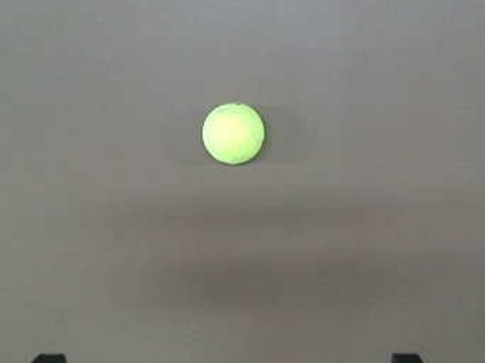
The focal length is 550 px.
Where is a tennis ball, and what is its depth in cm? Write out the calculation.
Position in the image: (234, 126)
Opposite edges: (203, 133), (264, 133)
Span in pixels = 264 - 203 = 61 px
True span: about 6.4 cm
Distance from the camera = focal length * true span / span in pixels = 550 * 6.4 / 61 = 57.7 cm
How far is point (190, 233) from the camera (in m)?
0.65
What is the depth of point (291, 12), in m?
0.60
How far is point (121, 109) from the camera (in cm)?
62.5
